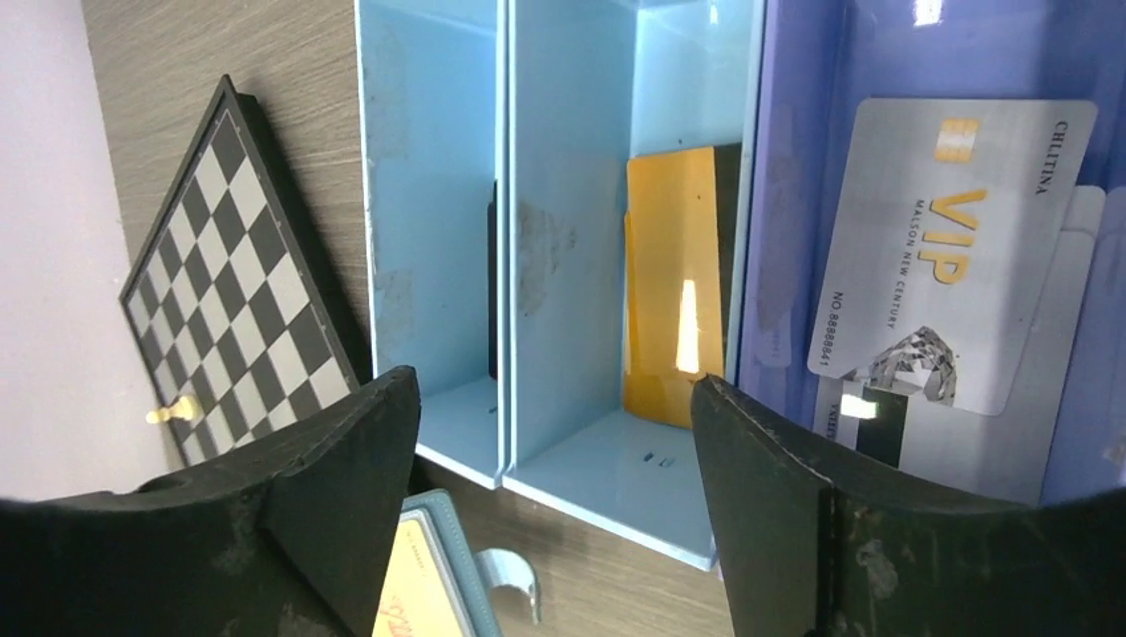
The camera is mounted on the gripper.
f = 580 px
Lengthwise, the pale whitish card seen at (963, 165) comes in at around 8.5 centimeters.
